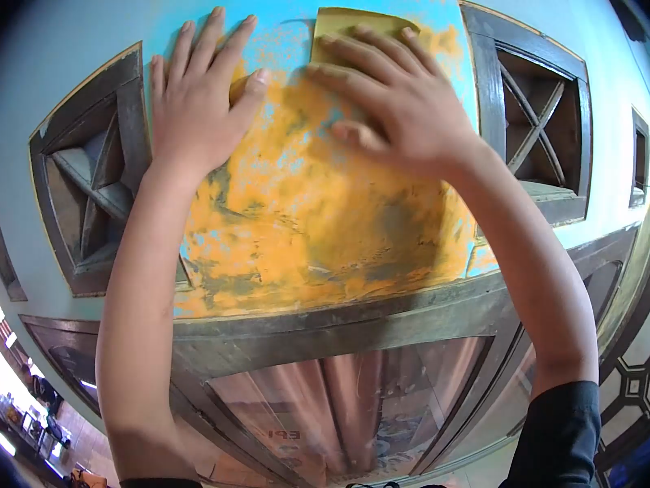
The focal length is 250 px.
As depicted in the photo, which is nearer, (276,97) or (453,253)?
(276,97)

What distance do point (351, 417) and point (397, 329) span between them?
2.396 feet

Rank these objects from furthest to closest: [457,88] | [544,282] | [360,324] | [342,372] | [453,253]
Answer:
[342,372]
[360,324]
[453,253]
[457,88]
[544,282]

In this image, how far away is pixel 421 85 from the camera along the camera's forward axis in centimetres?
17.2

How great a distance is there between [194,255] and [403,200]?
0.782 ft

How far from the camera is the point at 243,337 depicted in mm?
324

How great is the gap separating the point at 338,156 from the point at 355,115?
0.04 m

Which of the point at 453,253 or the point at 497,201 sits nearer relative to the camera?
the point at 497,201

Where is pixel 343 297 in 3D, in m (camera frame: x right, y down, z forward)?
(0.022, 0.064, 0.297)

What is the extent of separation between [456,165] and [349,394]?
785 millimetres

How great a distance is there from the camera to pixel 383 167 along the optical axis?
0.23m

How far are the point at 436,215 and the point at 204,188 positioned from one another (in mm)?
249

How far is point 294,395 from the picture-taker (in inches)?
26.95

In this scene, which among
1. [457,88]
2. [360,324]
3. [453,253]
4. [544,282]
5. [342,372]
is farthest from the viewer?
[342,372]

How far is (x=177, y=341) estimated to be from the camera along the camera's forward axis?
0.32 metres

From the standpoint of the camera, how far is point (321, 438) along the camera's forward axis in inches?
35.29

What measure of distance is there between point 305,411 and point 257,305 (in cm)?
69.8

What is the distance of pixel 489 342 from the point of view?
1.292 ft

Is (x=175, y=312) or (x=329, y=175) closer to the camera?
(x=329, y=175)

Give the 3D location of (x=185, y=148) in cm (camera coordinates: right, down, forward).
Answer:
(-11.4, -7.8, 17.1)

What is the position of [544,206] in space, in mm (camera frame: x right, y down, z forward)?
(334, -59, 268)

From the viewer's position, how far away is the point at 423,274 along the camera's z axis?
11.40 inches

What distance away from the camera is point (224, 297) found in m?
0.28
